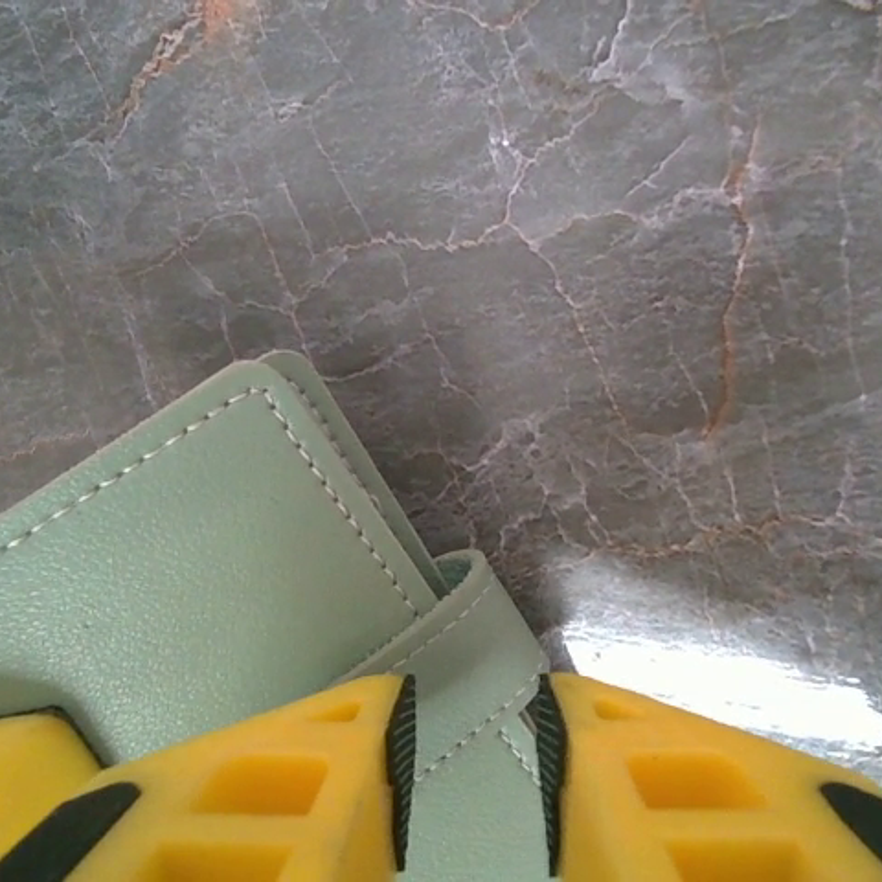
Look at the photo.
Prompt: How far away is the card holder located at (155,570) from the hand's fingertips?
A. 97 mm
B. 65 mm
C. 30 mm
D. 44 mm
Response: D.

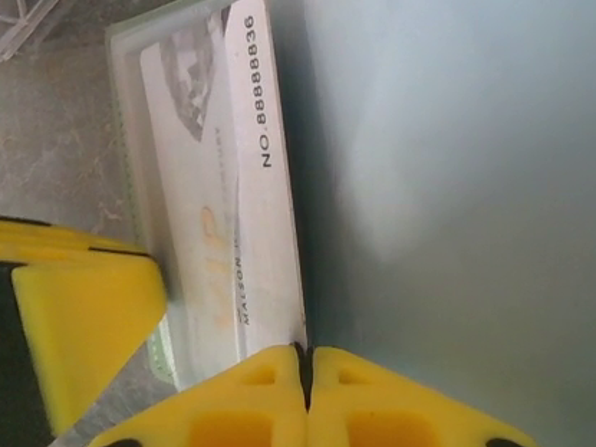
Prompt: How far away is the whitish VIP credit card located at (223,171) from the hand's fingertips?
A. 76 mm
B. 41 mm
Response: B.

